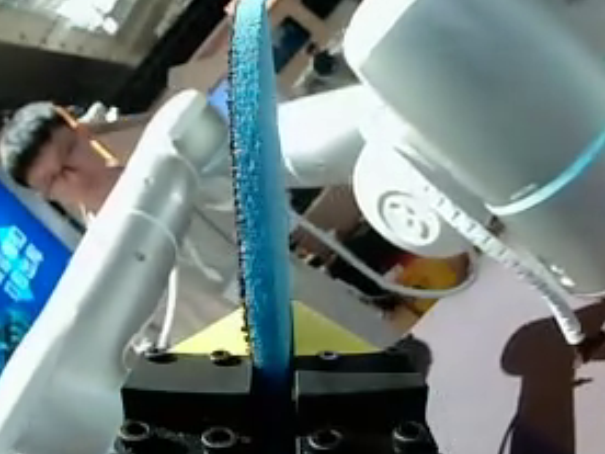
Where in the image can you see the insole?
[257, 165]

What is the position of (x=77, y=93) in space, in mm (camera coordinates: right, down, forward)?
(-3338, -1879, 6058)

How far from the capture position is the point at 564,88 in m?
0.162

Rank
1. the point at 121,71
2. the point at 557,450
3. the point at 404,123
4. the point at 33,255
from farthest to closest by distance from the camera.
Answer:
the point at 121,71, the point at 33,255, the point at 557,450, the point at 404,123

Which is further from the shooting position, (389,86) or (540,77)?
(389,86)

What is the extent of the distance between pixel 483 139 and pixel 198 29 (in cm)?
738.7

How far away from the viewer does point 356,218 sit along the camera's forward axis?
2.719 metres

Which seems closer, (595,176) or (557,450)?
(595,176)

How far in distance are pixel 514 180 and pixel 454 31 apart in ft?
0.224

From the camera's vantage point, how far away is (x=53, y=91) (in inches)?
221.99

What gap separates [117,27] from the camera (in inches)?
236.70

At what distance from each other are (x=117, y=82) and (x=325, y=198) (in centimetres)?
545.2

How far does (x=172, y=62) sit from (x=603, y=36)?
6312 millimetres

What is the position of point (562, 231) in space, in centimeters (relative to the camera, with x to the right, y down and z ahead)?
(11.7, 0.7, 18.6)

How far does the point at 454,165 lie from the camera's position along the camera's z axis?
0.636 ft

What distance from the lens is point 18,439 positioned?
0.983 feet

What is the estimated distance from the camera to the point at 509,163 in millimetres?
180

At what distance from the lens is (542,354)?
1.998 feet
